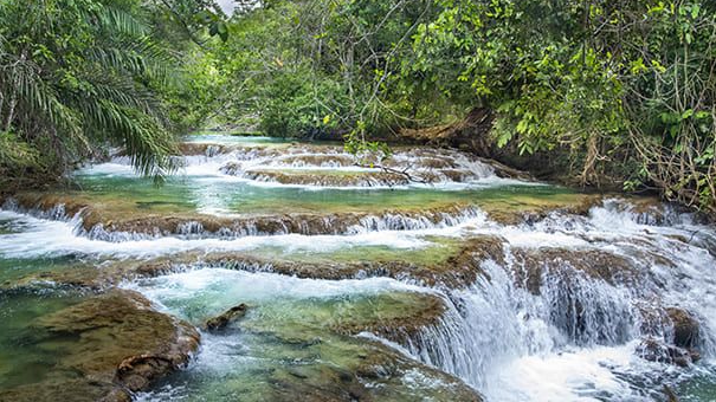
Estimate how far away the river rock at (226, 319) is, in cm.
482.0
